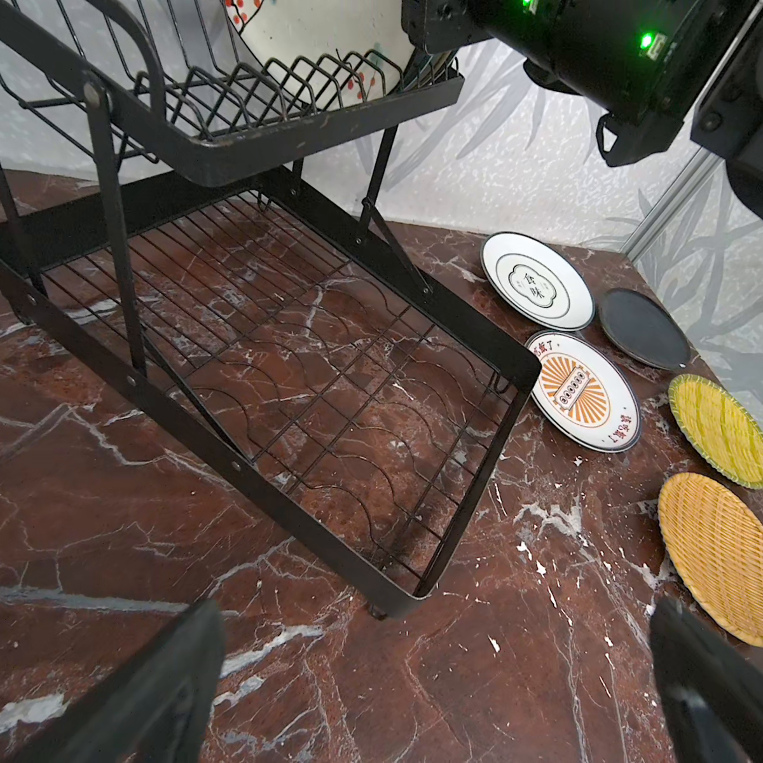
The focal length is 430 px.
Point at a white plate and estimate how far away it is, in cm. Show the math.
Pixel: (582, 390)
Edge pixels: (528, 344), (636, 441)
Span in the image = √((636 − 528)² + (441 − 344)²) = 145 px
Real span ≈ 17.9 cm
Distance = focal length × real span ÷ span in the image = 430 × 17.9 ÷ 145 = 53.1 cm
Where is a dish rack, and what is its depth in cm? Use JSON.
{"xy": [251, 308], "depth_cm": 44.9}
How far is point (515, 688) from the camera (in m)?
0.34
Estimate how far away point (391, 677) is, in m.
0.31
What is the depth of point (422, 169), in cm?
63.7
